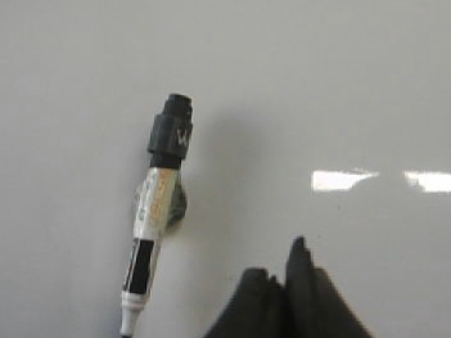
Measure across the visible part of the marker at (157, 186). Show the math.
Physical span: about 13.4 cm
Opposite edges: (120, 335), (180, 95)
Span in the image = sqrt((180 - 120)^2 + (335 - 95)^2) = 247 px
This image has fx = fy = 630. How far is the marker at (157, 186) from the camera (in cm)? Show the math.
Depth = focal length * physical span / span in the image = 630 * 13.4 / 247 = 34.2 cm
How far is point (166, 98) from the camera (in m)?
0.371
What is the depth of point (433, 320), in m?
0.361
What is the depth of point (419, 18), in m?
0.382
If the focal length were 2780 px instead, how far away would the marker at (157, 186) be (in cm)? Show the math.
Depth = focal length * physical span / span in the image = 2780 * 13.4 / 247 = 150.8 cm
